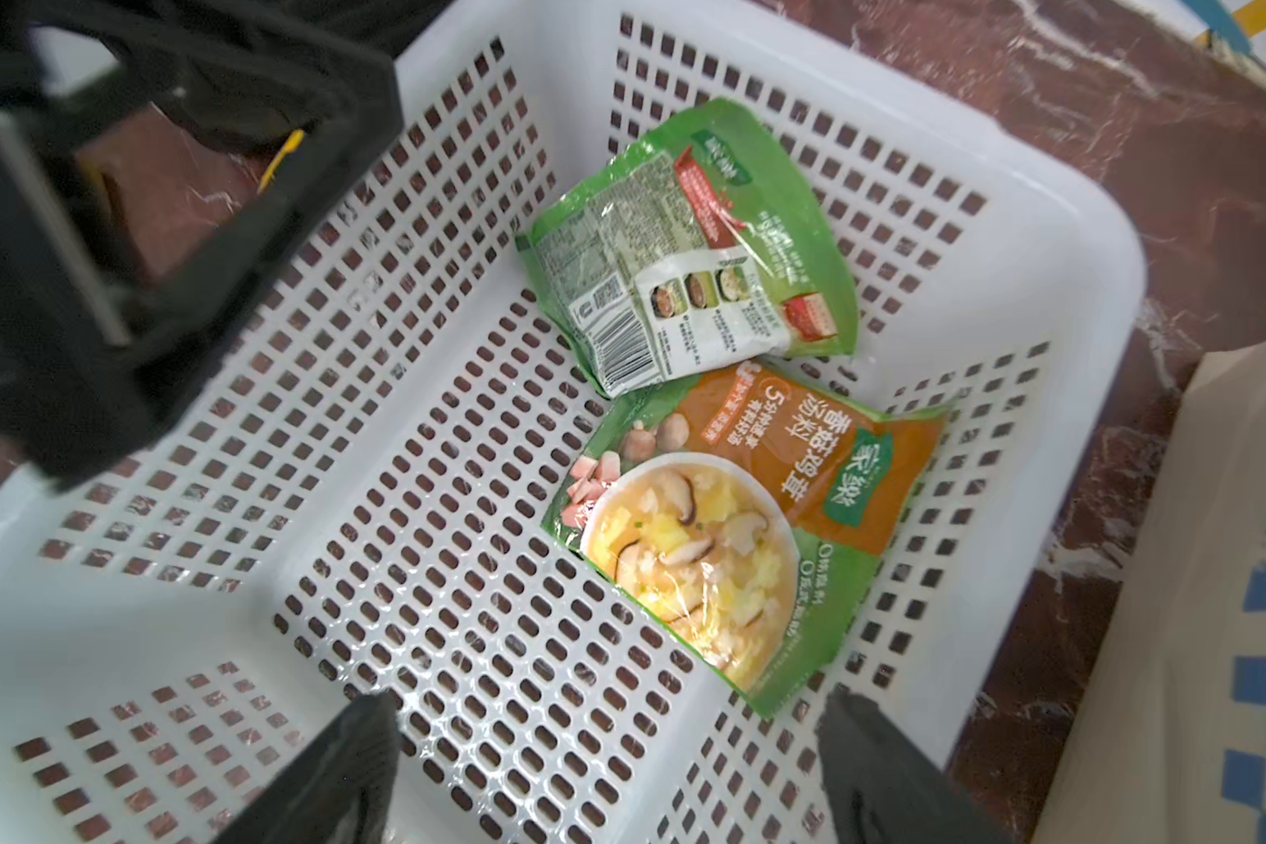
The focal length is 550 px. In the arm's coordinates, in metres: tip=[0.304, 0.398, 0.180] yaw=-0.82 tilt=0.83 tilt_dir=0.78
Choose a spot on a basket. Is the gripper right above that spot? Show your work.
Basket: pixel (87, 649)
Spot straight below the gripper: (617, 669)
Error right in the picture ≈ -0.188 m
Error up in the picture ≈ 0.006 m
Picture right, in the arm's axes = (cos(yaw), sin(yaw)) = (cos(-0.82), sin(-0.82)) = (0.682, -0.731)
Picture up, in the arm's axes = (-sin(yaw), cos(yaw)) = (0.731, 0.682)
Move = error right × picture right + error up × picture up = -0.188 × (0.682, -0.731) + 0.006 × (0.731, 0.682) = (-0.124, 0.142) m
Target = tip + move = (0.304, 0.398) + (-0.124, 0.142) = (0.180, 0.540) m
Distance to move = √((-0.124)² + 0.142²) = 0.189 m
Lined up (within 0.02 m)? 0.189 ≥ 0.02, so no
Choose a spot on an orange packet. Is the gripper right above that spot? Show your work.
Orange packet: pixel (735, 513)
Spot straight below the gripper: (617, 669)
Error right in the picture ≈ 0.051 m
Error up in the picture ≈ 0.059 m
Picture right, in the arm's axes = (cos(yaw), sin(yaw)) = (cos(-0.82), sin(-0.82)) = (0.682, -0.731)
Picture up, in the arm's axes = (-sin(yaw), cos(yaw)) = (0.731, 0.682)
Move = error right × picture right + error up × picture up = 0.051 × (0.682, -0.731) + 0.059 × (0.731, 0.682) = (0.078, 0.003) m
Target = tip + move = (0.304, 0.398) + (0.078, 0.003) = (0.382, 0.401) m
Distance to move = √(0.078² + 0.003²) = 0.078 m
Lined up (within 0.02 m)? 0.078 ≥ 0.02, so no
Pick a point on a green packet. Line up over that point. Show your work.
Green packet: pixel (684, 255)
Spot straight below the gripper: (617, 669)
Error right in the picture ≈ 0.031 m
Error up in the picture ≈ 0.167 m
Picture right, in the arm's axes = (cos(yaw), sin(yaw)) = (cos(-0.82), sin(-0.82)) = (0.682, -0.731)
Picture up, in the arm's axes = (-sin(yaw), cos(yaw)) = (0.731, 0.682)
Move = error right × picture right + error up × picture up = 0.031 × (0.682, -0.731) + 0.167 × (0.731, 0.682) = (0.143, 0.091) m
Target = tip + move = (0.304, 0.398) + (0.143, 0.091) = (0.447, 0.489) m
Distance to move = √(0.143² + 0.091²) = 0.169 m
Lined up to begin with (within 0.02 m)? 0.169 ≥ 0.02, so no
